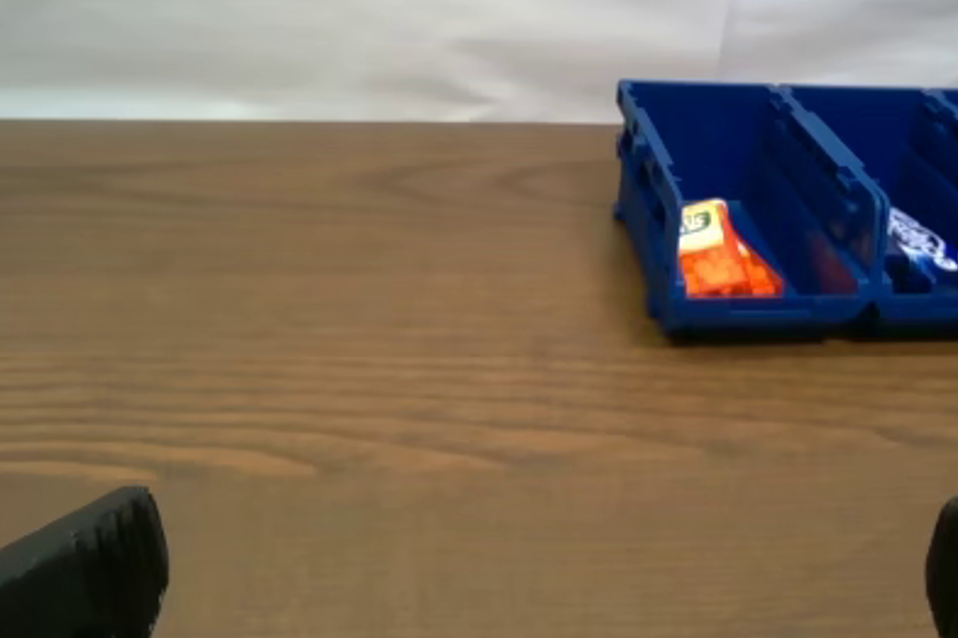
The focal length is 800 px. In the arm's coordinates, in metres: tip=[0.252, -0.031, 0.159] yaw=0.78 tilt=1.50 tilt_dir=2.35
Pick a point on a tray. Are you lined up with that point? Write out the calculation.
Tray: at (934, 228)
Where the gripper would land if it went straight down: below the image
Offset right in the image ≈ 0.219 m
Offset up in the image ≈ 0.350 m
Image right, in the arm's axes = (cos(yaw), sin(yaw)) = (cos(0.78), sin(0.78)) = (0.711, 0.703)
Image up, in the arm's axes = (-sin(yaw), cos(yaw)) = (-0.703, 0.711)
Move = offset right × image right + offset up × image up = 0.219 × (0.711, 0.703) + 0.350 × (-0.703, 0.711) = (-0.090, 0.403) m
Target = tip + move = (0.252, -0.031) + (-0.090, 0.403) = (0.162, 0.372) m
Length of the move = √((-0.090)² + 0.403²) = 0.413 m
Lined up (within 0.02 m)? 0.413 ≥ 0.02, so no
